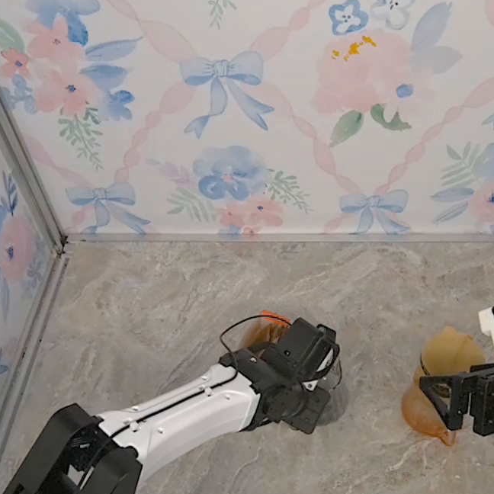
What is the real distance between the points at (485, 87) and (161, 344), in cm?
75.4
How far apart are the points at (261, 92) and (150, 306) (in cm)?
45.9
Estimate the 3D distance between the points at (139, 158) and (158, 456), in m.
0.775
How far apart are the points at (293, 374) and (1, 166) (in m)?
0.761
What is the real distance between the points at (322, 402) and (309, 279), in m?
0.416
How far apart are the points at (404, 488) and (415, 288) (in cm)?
42.6
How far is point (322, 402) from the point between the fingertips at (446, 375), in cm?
17.9
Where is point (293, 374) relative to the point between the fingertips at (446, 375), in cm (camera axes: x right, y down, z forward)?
-19.7, -0.7, -4.1
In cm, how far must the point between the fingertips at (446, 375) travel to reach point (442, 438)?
23.0
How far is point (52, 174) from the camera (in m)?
1.156
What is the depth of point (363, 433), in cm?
95.6
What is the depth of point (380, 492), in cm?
89.4
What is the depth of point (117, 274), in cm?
118.3
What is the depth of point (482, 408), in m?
0.625
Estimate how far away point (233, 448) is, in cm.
93.6
